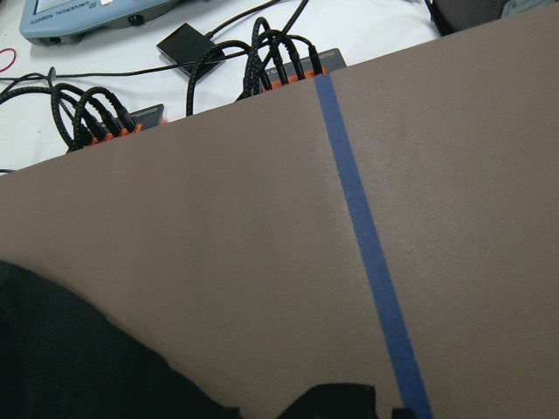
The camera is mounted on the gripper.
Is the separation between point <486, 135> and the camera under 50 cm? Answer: Yes.
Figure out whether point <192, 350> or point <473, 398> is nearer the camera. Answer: Point <473, 398>.
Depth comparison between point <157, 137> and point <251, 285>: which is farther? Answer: Point <157, 137>.
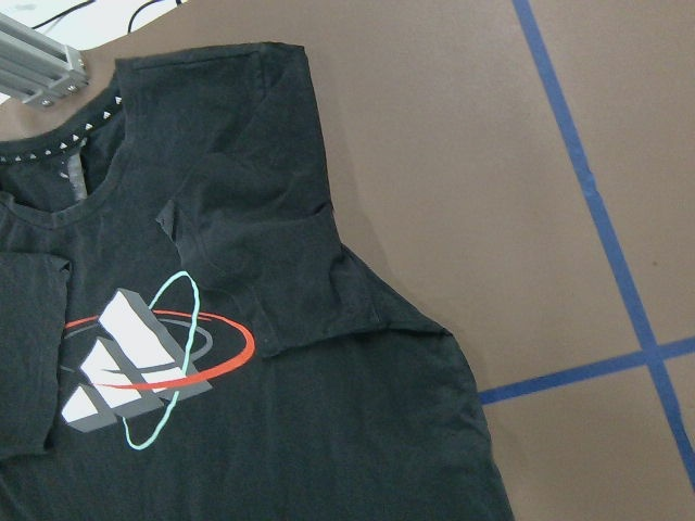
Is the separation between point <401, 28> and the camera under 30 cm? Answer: No.
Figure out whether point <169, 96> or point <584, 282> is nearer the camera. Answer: Point <584, 282>.
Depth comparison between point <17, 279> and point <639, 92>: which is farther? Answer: Point <17, 279>.
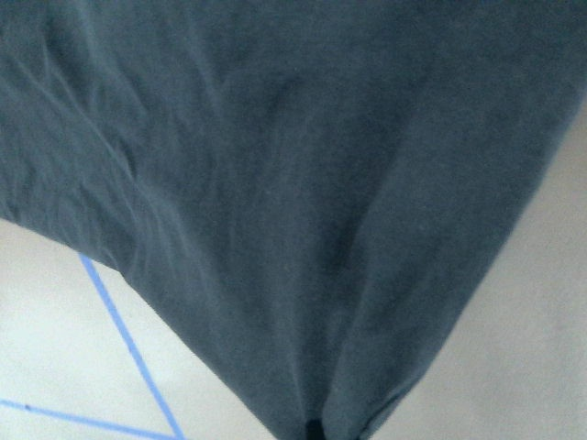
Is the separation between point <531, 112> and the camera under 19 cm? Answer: Yes.
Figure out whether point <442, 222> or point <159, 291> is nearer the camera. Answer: Point <442, 222>.
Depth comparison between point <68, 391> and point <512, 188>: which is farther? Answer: Point <68, 391>.
